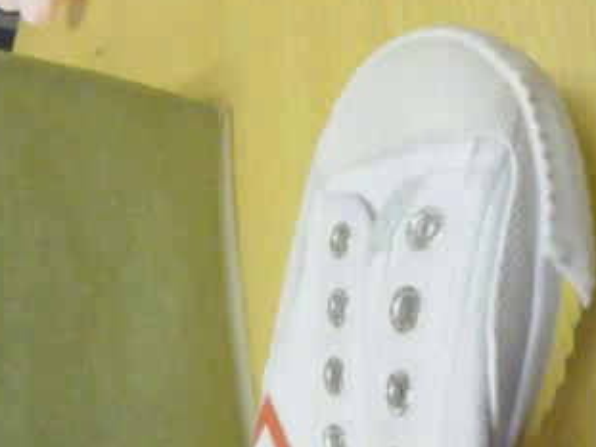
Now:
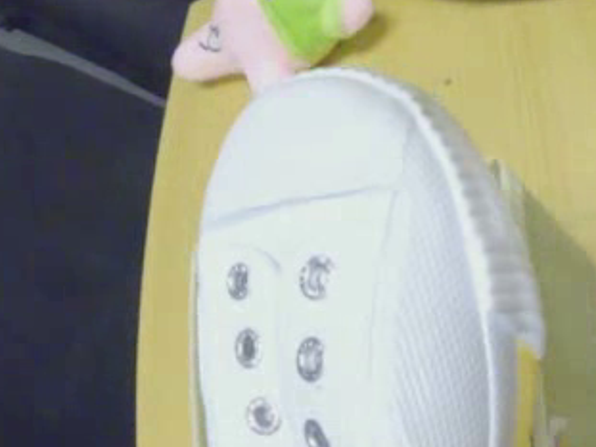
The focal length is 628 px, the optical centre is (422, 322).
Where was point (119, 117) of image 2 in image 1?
hidden
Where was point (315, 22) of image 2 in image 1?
out of view
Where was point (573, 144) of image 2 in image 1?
out of view
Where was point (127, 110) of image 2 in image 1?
hidden
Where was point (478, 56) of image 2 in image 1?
out of view
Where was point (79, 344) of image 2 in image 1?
hidden
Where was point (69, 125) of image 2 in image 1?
out of view
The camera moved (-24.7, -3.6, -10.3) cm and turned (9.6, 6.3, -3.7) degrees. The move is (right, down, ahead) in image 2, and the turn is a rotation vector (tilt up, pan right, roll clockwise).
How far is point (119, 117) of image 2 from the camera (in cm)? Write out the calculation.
Same point in image 1: hidden, so can't triangulate
Estimated depth ≈ 95.5 cm
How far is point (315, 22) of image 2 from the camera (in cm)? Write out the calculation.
Same point in image 1: out of view, so can't triangulate
Estimated depth ≈ 50.3 cm
